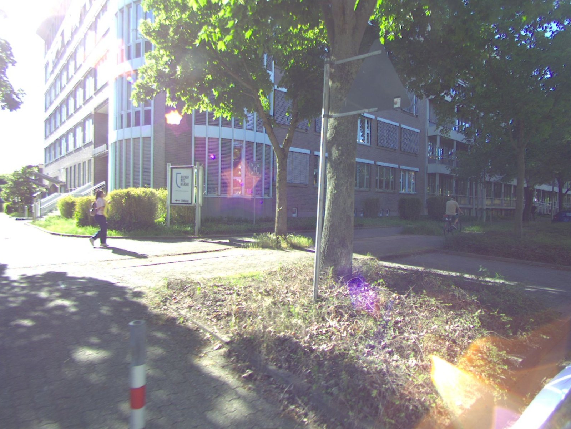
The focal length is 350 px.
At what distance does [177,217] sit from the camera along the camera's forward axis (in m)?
14.0

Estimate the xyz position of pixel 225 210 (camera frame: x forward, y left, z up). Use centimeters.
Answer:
(1887, 325, 20)

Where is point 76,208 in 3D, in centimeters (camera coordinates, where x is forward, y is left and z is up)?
(1396, 840, 25)

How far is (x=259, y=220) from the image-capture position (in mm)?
16933

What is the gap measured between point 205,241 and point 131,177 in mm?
10382

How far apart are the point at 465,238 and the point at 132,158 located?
16.3 meters

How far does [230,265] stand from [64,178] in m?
37.0

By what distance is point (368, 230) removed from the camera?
54.2 feet

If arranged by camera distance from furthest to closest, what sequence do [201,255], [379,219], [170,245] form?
[379,219] > [170,245] > [201,255]

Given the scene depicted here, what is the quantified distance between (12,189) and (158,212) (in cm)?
2438

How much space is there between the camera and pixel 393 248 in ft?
36.3

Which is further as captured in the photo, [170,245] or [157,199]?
[157,199]

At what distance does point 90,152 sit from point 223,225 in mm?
19684

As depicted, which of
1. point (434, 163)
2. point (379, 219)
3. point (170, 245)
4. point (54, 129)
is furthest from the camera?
point (54, 129)

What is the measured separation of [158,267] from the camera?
6.91m

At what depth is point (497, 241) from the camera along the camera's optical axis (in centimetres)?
1087

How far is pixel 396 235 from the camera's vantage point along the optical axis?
49.4ft

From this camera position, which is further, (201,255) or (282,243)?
(282,243)

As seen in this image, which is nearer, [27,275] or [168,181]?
[27,275]

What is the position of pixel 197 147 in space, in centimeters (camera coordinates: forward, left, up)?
(1838, 464, 340)

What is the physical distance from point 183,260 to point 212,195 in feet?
36.7

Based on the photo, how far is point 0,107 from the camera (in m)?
8.82

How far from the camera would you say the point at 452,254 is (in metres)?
11.0
